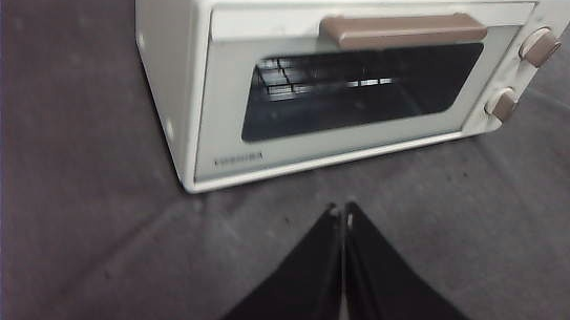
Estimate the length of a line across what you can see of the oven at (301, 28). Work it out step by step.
Real size ≈ 42.1 cm
Opposite edges: (135, 28), (565, 28)
Size in the image = 565 - 135 = 430 px
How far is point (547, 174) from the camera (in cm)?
57.1
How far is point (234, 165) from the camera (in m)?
0.391
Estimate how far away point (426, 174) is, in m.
0.513
